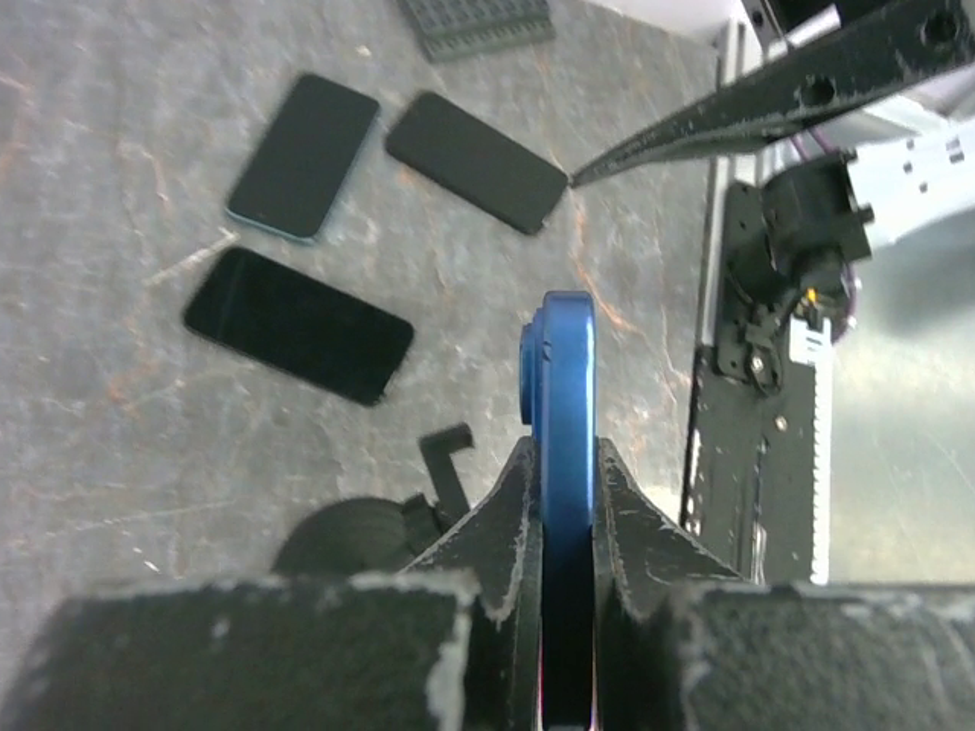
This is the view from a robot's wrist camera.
Question: Compute the real length of the black phone at (x=442, y=140).
A: 21.9cm
B: 14.3cm
Answer: B

Question: I want to know how far the black phone at (x=442, y=140) is from the camera.
A: 54.5cm
B: 79.9cm
C: 117.2cm
Answer: A

